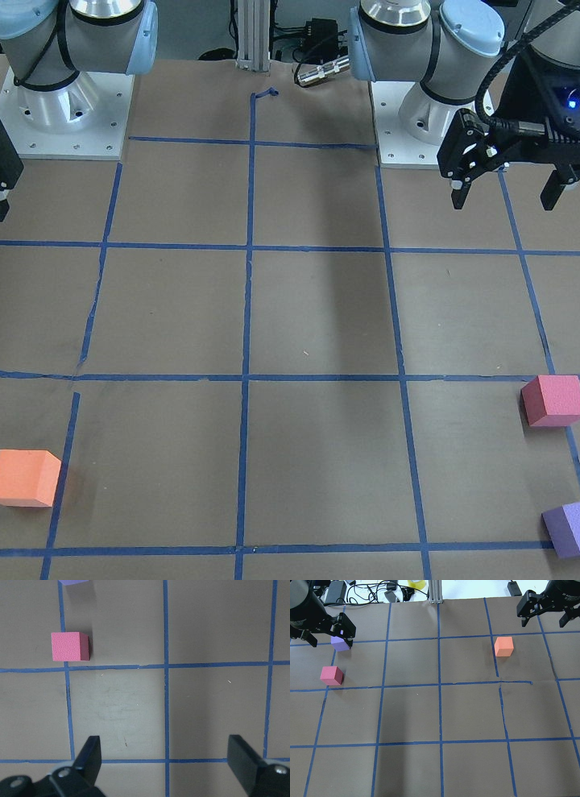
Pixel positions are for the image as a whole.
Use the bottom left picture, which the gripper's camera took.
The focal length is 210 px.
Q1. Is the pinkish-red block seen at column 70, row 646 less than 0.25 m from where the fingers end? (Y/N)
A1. N.

